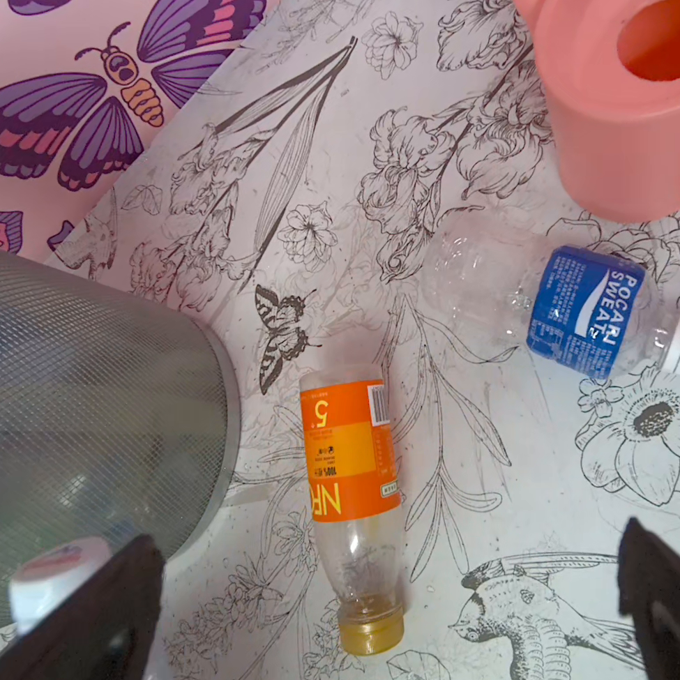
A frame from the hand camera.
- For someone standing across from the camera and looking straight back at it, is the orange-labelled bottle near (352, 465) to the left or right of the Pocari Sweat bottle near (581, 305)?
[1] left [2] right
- [2] right
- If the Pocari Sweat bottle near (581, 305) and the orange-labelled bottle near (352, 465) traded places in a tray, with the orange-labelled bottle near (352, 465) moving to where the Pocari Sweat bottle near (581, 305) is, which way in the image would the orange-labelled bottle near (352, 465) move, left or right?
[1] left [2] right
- [2] right
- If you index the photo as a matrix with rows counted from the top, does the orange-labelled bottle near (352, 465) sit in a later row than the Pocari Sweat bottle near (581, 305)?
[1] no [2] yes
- [2] yes
